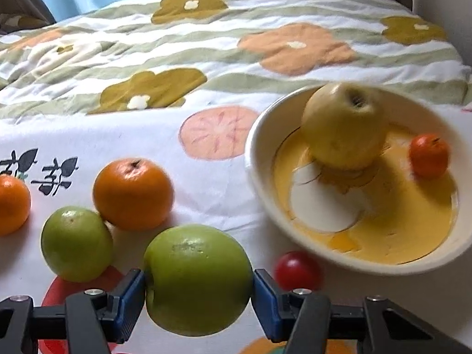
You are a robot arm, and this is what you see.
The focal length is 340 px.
> I'd like to know the width of the green apple located at [199, 276].
40 mm.
> In this image, which is closer: the small red fruit located at [428, 150] or the green apple located at [199, 276]?
The green apple.
> How far is the bowl located at [278, 121] to the small red fruit located at [428, 150]?
133 mm.
> Camera distance of the bowl located at [278, 121]?
286 mm.
